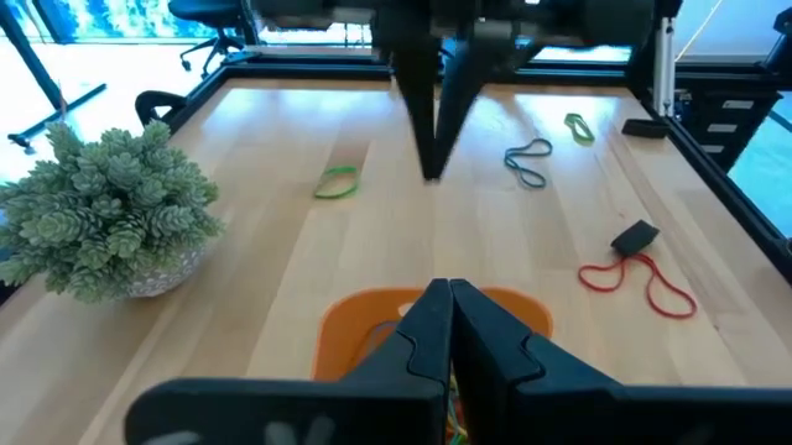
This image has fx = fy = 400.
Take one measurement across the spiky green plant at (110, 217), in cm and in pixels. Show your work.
True span ≈ 13.1 cm
Endpoints: (110, 130), (110, 298)
Span in the image = 298 - 130 = 168 px
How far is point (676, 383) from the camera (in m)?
0.294
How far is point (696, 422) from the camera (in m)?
0.034
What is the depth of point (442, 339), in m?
0.071
